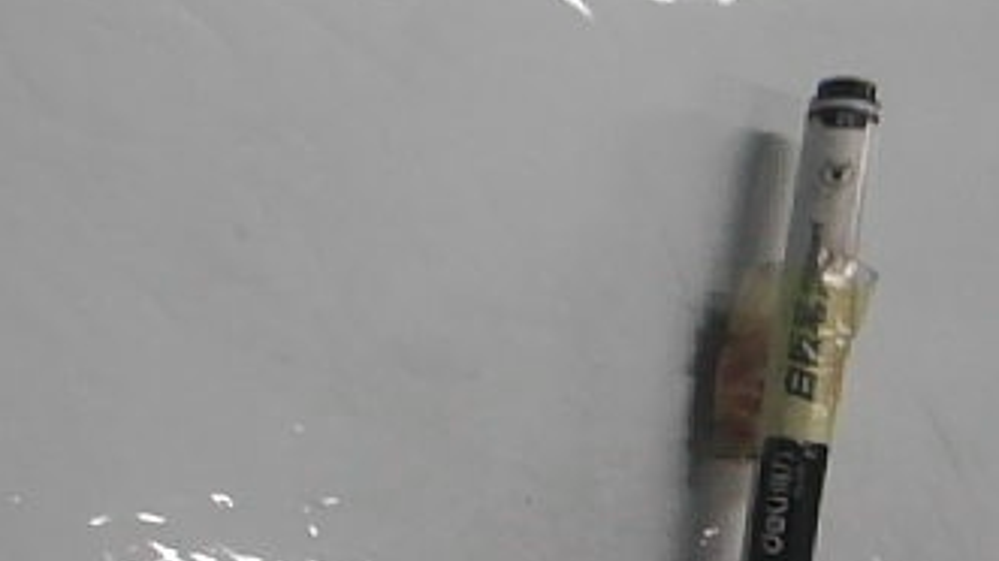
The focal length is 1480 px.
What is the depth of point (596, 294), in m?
0.32
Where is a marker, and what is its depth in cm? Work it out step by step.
Position in the image: (825, 285)
Edges: (763, 386), (838, 398)
Span in the image = √((838 − 763)² + (398 − 386)²) = 76 px
Physical span ≈ 1.5 cm
Depth = focal length × physical span / span in the image = 1480 × 1.5 / 76 = 29.2 cm
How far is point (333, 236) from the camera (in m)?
0.30
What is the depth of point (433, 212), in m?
0.31
